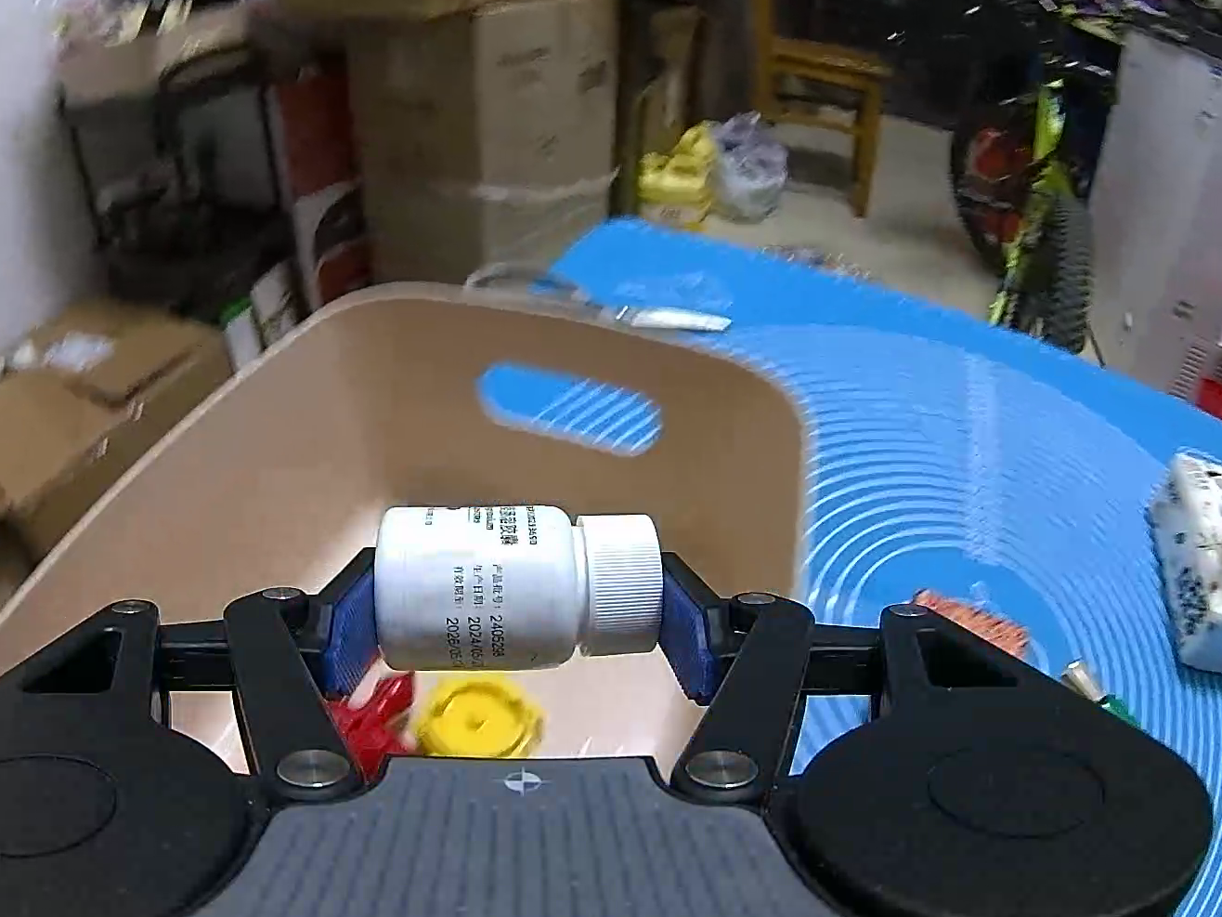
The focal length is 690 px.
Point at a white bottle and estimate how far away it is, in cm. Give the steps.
Location: (490, 588)
Edge pixels: (373, 589), (663, 586)
Size in pixels = √((663 - 373)² + (589 - 586)²) = 290 px
Physical size ≈ 5.0 cm
Depth = focal length × physical size / size in pixels = 690 × 5.0 / 290 = 11.9 cm
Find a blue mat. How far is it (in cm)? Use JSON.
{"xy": [992, 388], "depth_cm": 42.2}
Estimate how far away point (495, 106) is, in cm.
87.5
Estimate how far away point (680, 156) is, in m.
1.435
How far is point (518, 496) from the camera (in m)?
0.326
